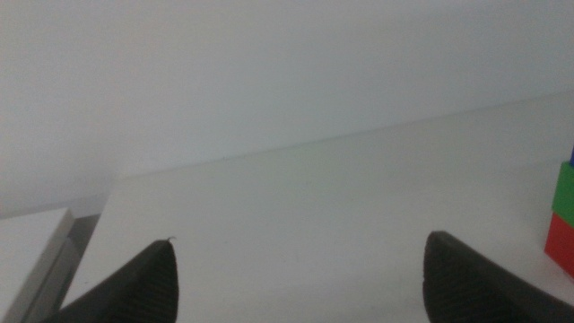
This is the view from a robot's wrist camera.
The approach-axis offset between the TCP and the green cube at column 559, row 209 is 8.0 inches.
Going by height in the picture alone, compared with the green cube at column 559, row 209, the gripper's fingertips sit lower.
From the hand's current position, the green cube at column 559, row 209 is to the right.
